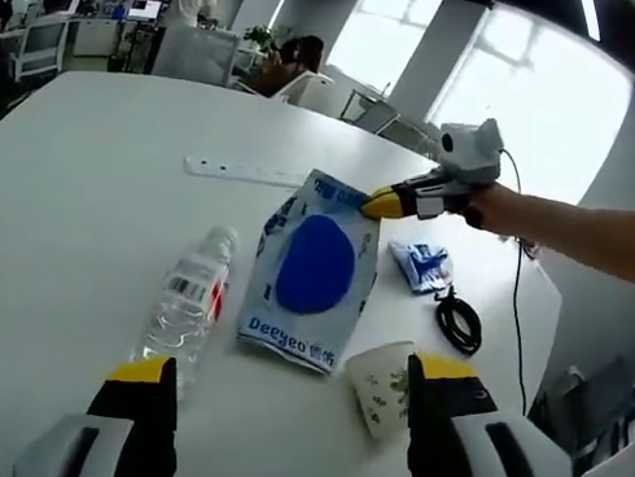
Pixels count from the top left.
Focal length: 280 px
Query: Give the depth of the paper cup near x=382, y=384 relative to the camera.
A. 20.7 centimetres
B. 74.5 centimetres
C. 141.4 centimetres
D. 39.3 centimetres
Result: A
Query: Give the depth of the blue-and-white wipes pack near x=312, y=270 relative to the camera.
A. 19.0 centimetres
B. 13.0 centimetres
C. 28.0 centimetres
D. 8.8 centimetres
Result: C
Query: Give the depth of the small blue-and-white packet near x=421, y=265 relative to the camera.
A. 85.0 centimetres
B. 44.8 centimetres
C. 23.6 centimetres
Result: B
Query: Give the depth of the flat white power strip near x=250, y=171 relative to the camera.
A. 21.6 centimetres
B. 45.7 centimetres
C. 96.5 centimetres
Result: B
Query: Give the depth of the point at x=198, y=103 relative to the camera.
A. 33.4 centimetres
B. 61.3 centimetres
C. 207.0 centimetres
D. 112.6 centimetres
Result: B
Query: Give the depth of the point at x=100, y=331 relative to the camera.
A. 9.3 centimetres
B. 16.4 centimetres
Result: B
